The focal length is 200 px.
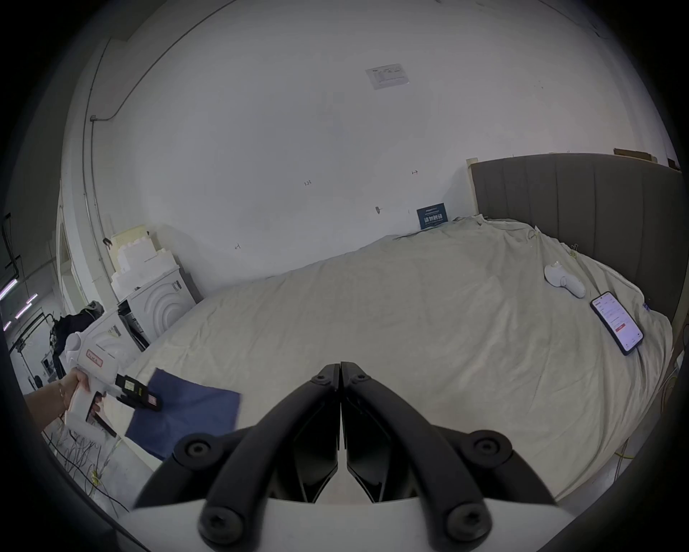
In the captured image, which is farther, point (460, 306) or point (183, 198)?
point (183, 198)

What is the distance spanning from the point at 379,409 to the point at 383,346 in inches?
14.33

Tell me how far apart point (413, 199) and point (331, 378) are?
1181 millimetres

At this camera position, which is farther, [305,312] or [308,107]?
[308,107]

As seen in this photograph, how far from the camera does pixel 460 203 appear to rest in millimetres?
1051

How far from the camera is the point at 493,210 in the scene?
0.784m

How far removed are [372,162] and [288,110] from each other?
0.608 meters

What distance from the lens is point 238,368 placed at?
0.471m

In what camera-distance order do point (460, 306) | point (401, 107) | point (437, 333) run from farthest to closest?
1. point (401, 107)
2. point (460, 306)
3. point (437, 333)

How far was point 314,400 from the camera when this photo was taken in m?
0.069

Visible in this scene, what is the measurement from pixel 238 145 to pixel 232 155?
0.074 metres

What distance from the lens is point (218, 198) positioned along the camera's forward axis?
3.853 ft

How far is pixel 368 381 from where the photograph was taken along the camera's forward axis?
8.2 cm

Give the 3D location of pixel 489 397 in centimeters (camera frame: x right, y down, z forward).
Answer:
(21.7, 18.2, 22.1)

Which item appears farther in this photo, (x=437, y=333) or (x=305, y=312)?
(x=305, y=312)

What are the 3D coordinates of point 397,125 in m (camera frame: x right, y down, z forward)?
(0.296, -0.844, 0.920)

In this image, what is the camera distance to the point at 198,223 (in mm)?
1257

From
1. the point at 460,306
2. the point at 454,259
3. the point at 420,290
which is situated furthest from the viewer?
the point at 454,259

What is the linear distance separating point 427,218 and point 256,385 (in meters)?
1.157

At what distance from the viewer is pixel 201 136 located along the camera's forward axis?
0.984 m

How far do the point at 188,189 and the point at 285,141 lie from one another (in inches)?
33.85

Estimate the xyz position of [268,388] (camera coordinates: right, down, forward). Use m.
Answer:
(-0.168, 0.246, 0.386)

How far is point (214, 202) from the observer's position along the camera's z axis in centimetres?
118.8
